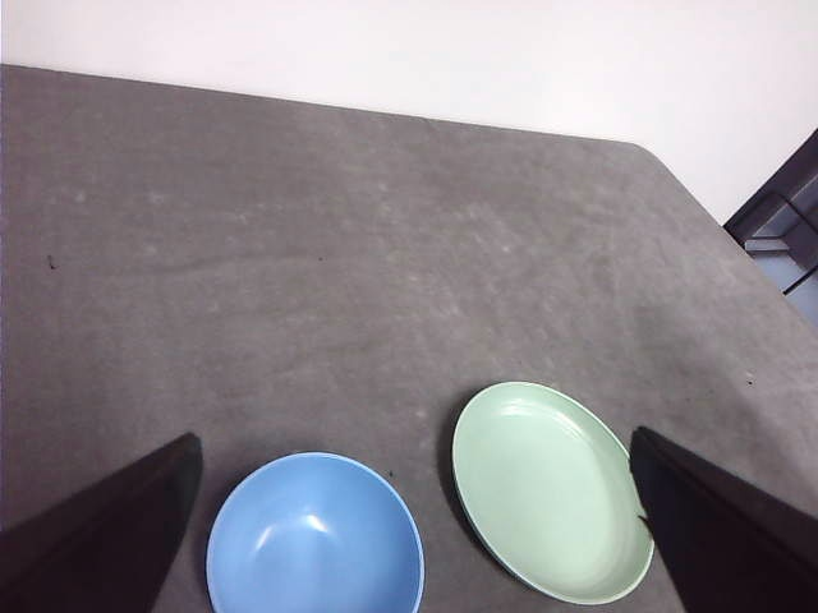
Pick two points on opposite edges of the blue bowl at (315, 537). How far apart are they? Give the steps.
Physical size ≈ 13.4 cm
Edges: (211, 532), (418, 532)
Apparent size = 418 - 211 = 207 px
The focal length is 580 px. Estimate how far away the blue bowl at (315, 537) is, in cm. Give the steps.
Distance = focal length * physical size / apparent size = 580 * 13.4 / 207 = 37.5 cm
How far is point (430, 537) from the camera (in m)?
0.455
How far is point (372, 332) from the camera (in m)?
0.570
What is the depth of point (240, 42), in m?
0.693
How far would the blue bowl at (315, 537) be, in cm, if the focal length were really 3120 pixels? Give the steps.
Distance = focal length * physical size / apparent size = 3120 * 13.4 / 207 = 202.0 cm
